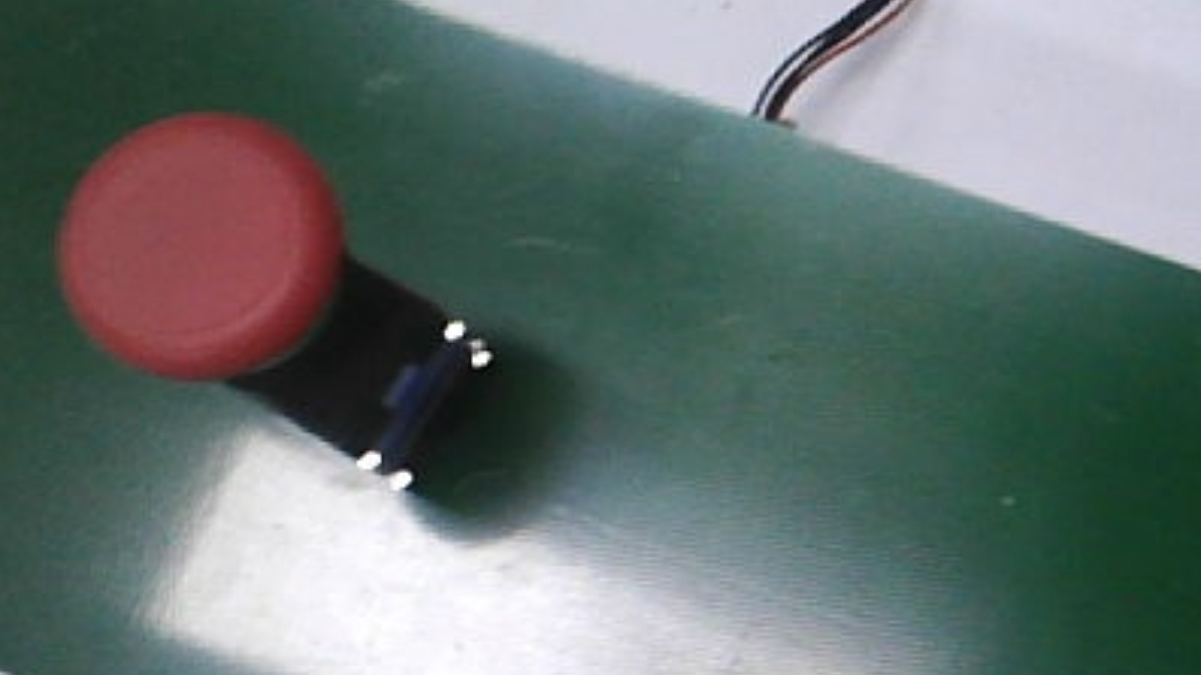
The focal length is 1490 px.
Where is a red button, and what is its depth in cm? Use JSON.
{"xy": [201, 246], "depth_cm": 18.5}
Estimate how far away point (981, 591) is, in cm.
26.0
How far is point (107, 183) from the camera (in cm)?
18.7
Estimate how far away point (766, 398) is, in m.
0.267
